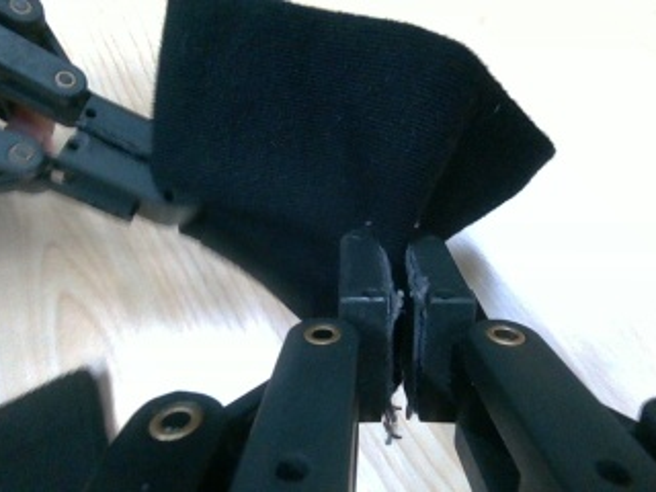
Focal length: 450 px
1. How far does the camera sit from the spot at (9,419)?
17.5cm
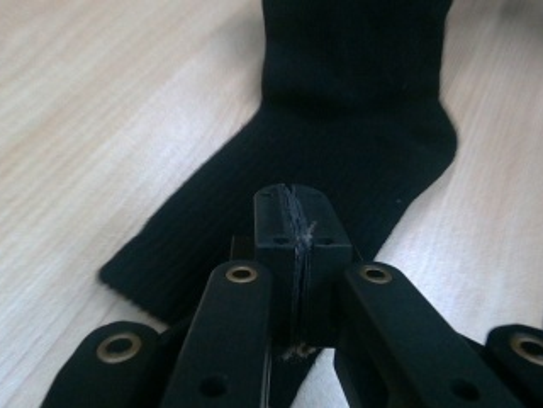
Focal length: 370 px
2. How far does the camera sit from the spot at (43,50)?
16.8cm
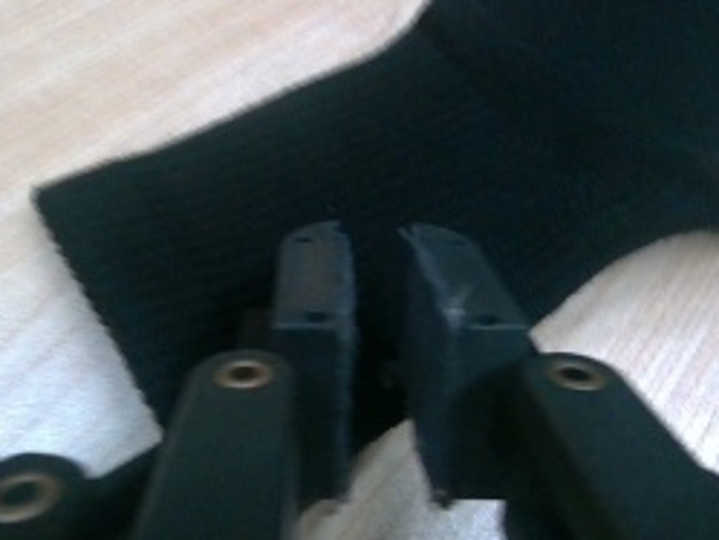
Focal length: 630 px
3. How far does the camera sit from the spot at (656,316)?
13.2cm
